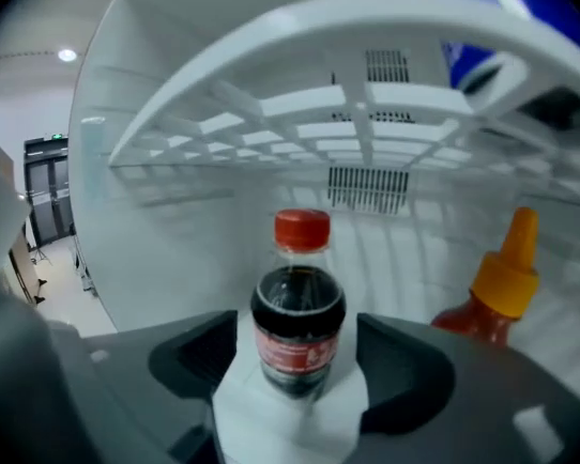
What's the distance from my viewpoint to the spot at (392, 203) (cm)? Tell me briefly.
15.8cm from the camera.
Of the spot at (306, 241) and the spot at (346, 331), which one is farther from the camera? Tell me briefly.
The more distant is the spot at (346, 331).
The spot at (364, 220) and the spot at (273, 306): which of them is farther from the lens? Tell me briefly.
The spot at (364, 220) is further away.
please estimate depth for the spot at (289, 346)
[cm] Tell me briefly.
Roughly 7.3cm from the viewpoint.
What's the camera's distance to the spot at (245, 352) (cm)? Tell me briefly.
Depth: 15.8cm.
